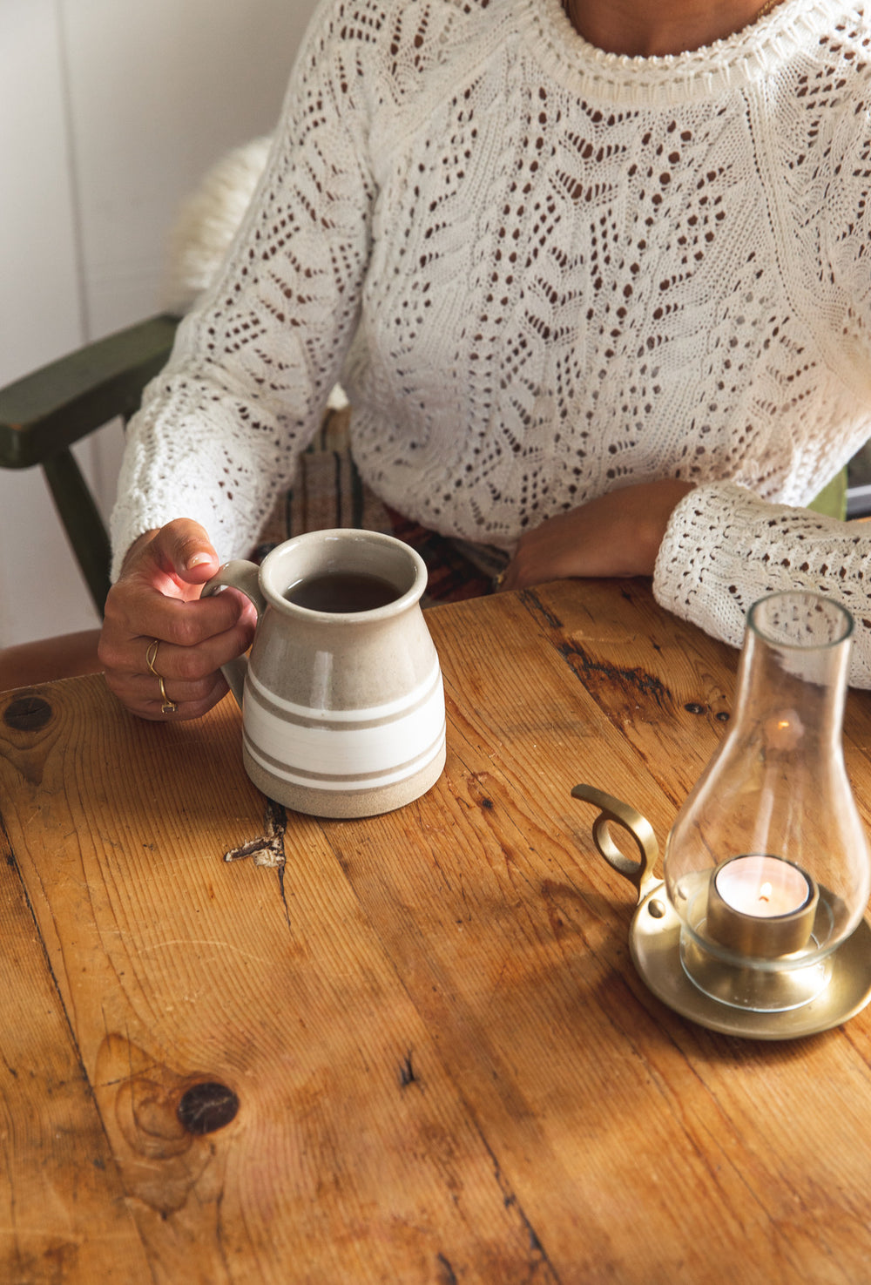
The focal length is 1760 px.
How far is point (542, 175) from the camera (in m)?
0.965
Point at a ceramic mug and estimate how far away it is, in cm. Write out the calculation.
Location: (340, 673)
Edges: (321, 532), (354, 814)
Apparent size = sqrt((354 - 321)^2 + (814 - 532)^2) = 284 px
Physical size: about 11.8 cm
Distance = focal length * physical size / apparent size = 1760 * 11.8 / 284 = 73.1 cm
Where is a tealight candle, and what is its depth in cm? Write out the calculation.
Location: (760, 905)
Edges: (708, 895), (813, 915)
Apparent size = sqrt((813 - 708)^2 + (915 - 895)^2) = 107 px
Physical size: about 4.1 cm
Distance = focal length * physical size / apparent size = 1760 * 4.1 / 107 = 67.4 cm
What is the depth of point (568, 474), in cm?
103.7
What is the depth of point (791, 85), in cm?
91.6
